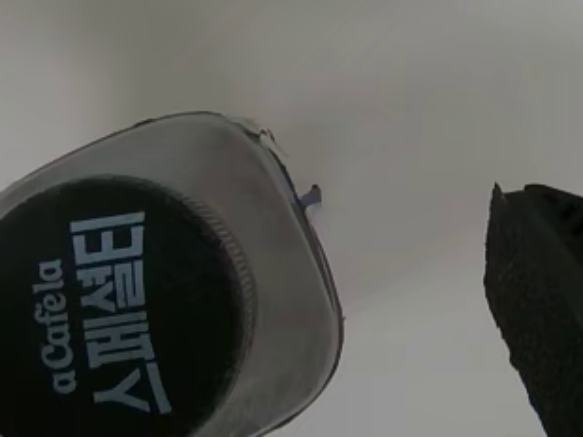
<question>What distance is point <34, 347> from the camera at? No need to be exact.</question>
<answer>10 centimeters</answer>
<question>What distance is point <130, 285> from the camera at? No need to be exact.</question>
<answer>10 centimeters</answer>
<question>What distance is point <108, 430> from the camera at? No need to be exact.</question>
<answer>10 centimeters</answer>
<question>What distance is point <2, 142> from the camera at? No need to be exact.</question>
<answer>26 centimeters</answer>
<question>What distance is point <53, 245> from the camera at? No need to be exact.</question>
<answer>10 centimeters</answer>
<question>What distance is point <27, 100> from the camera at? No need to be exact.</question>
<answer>26 centimeters</answer>
